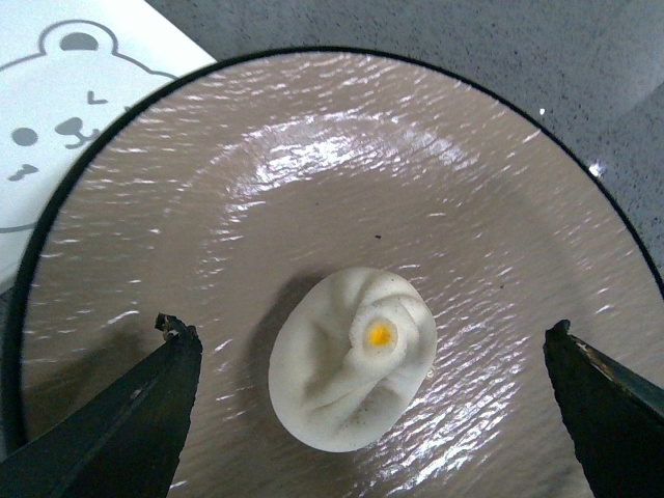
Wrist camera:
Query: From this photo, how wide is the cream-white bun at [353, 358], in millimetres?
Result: About 44 mm
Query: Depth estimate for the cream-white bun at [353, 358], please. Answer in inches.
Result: About 4.3 in
